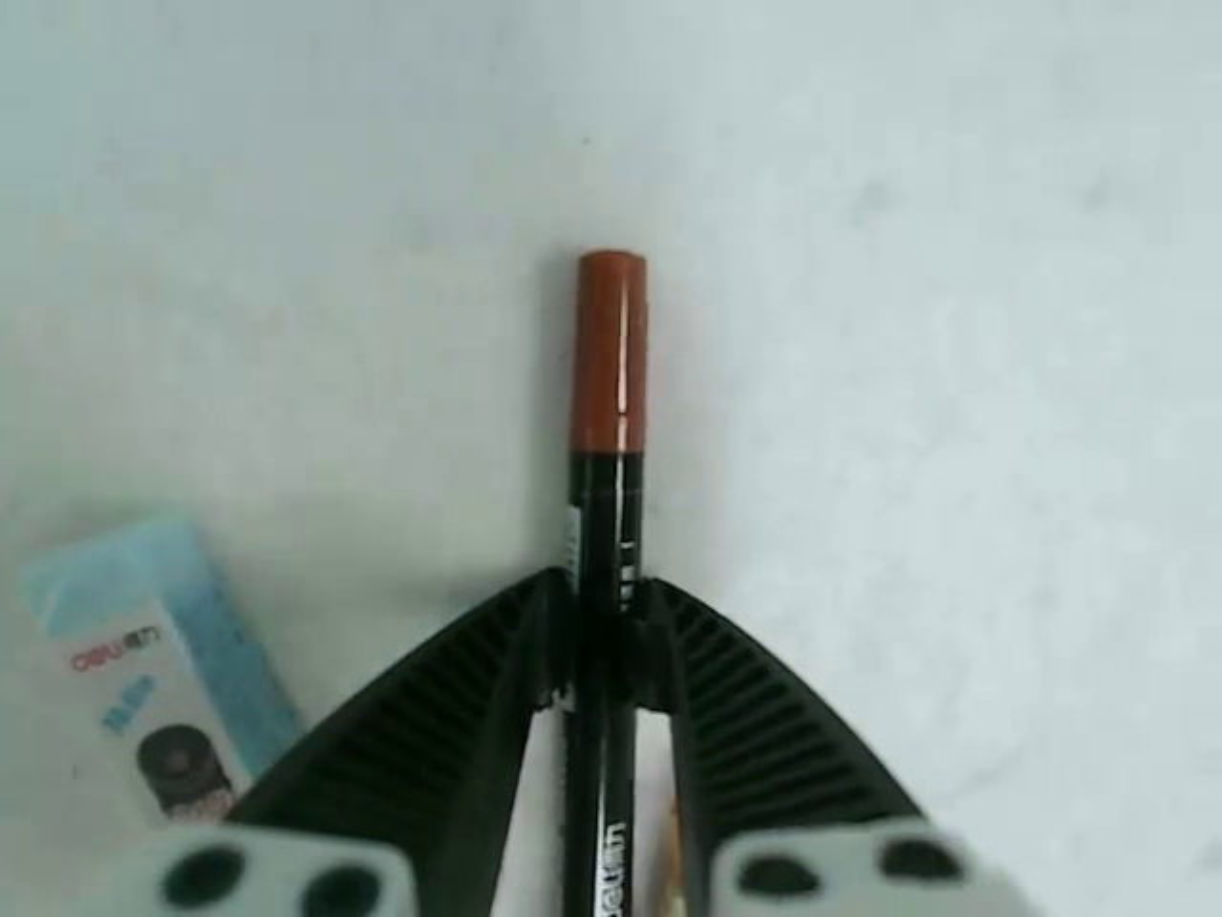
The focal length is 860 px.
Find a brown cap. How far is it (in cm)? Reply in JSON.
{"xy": [611, 352], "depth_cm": 12.5}
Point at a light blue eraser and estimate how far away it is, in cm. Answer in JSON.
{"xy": [159, 669], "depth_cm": 11.6}
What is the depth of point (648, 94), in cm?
12.1
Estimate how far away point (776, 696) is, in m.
0.10
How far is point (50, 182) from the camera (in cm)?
11.2
